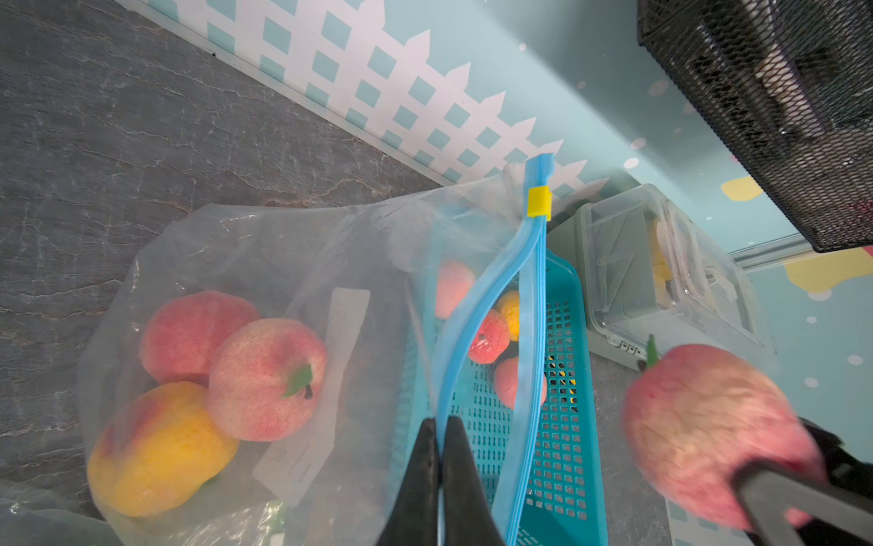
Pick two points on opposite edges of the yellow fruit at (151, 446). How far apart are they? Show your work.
True span ≈ 6.9 cm
Edges: (129, 421), (193, 494)
Span in pixels = sqrt((193 - 129)^2 + (494 - 421)^2) = 97 px
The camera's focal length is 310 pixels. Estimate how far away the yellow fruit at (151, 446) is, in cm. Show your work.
Depth = focal length * true span / span in pixels = 310 * 6.9 / 97 = 22.1 cm
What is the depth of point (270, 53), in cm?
39.7
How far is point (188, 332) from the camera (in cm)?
25.3
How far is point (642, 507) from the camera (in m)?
0.548
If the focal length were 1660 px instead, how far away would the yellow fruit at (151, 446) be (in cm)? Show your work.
Depth = focal length * true span / span in pixels = 1660 * 6.9 / 97 = 118.1 cm
